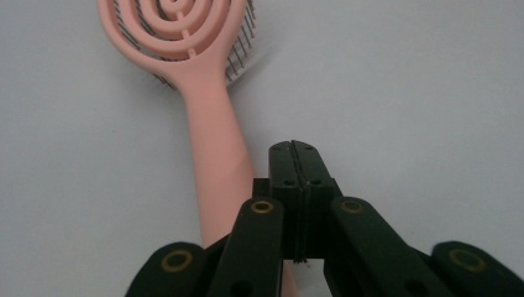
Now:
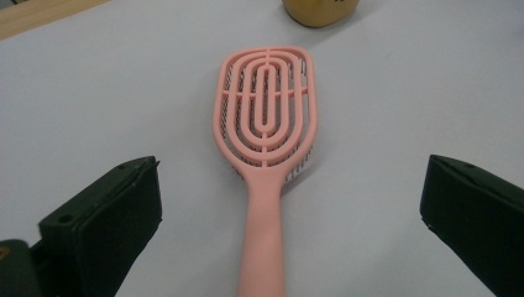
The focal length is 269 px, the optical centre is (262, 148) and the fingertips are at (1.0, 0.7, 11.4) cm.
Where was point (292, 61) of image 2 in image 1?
out of view
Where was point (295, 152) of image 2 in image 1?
[226, 20]
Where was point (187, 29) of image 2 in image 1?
out of view
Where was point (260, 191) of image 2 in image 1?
[198, 91]
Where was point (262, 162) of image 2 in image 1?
[188, 52]
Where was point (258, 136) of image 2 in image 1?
[172, 19]
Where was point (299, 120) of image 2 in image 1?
out of view
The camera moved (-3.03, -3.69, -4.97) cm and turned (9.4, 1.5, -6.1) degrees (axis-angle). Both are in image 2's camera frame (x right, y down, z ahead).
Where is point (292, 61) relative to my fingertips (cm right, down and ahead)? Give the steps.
In image 1: out of view, so can't triangulate
Depth by eye: about 20.8 cm
Right of the camera = (x - centre x) * depth / focal length = (292 - 262) * 20.8 / 269 = 2.3 cm
Down from the camera = (y - centre y) * depth / focal length = (61 - 148) * 20.8 / 269 = -6.7 cm
Offset = (right, down, depth) - fingertips = (2.3, -6.7, 20.8) - (1.0, 0.7, 11.4) = (1.3, -7.4, 9.4) cm
Is that point where the fingertips would close? no
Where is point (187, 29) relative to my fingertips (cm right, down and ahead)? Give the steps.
In image 1: out of view, so can't triangulate
Depth by eye: about 27.9 cm
Right of the camera: about -7.8 cm
Down from the camera: about -12.5 cm
Offset = (right, down, depth) - fingertips = (-7.8, -12.5, 27.9) - (1.0, 0.7, 11.4) = (-8.8, -13.2, 16.5) cm
Is that point where the fingertips would close? no
